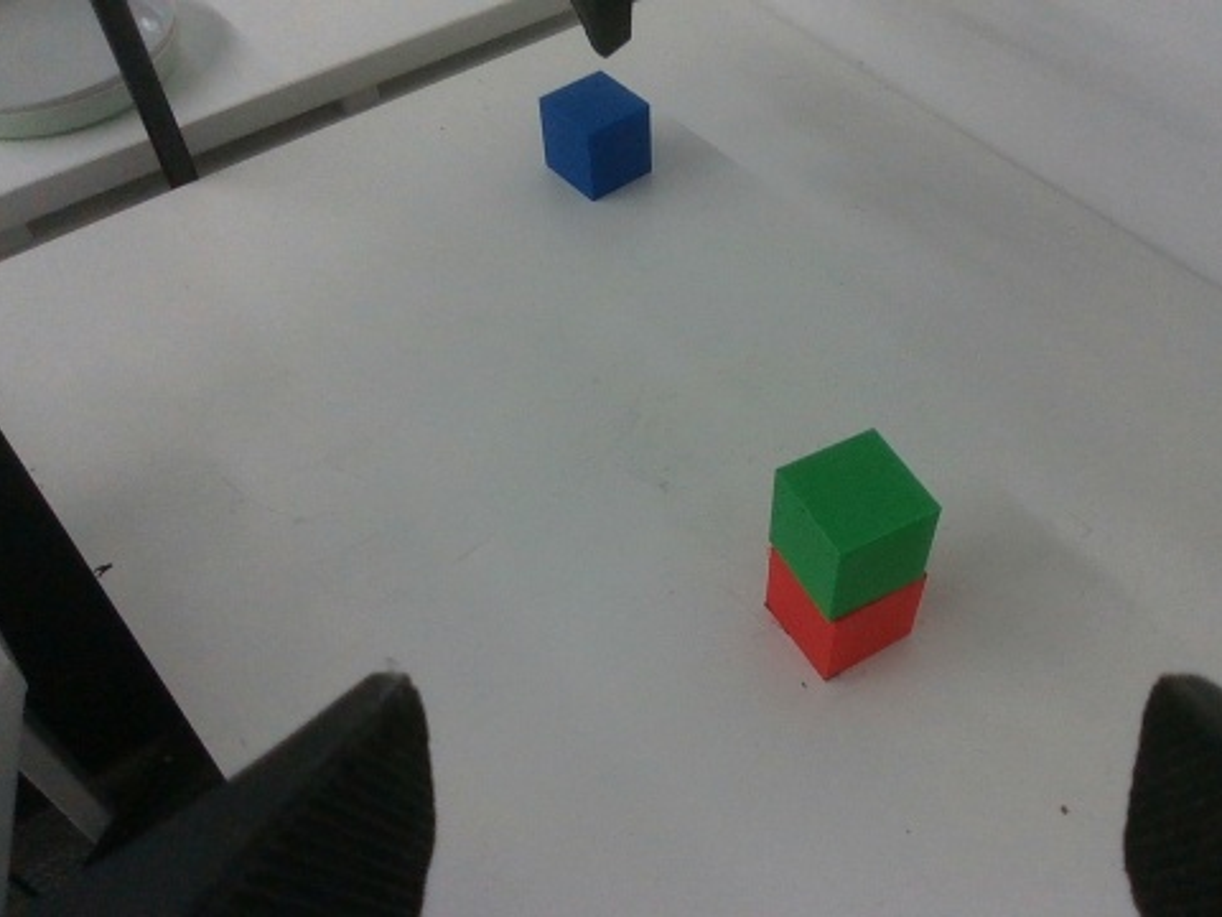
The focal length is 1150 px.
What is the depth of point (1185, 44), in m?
0.639
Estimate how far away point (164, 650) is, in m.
0.531
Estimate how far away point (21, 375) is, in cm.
62.8
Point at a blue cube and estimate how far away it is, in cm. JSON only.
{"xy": [591, 133], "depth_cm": 69.9}
